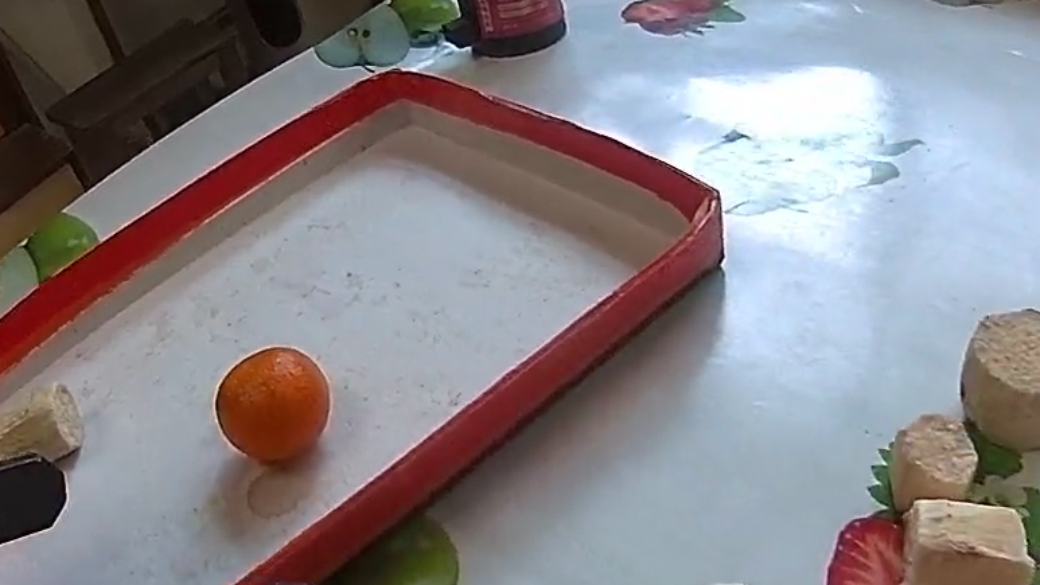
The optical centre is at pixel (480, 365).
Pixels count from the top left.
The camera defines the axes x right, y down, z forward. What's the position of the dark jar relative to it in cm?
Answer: (0.2, -21.0, 41.3)
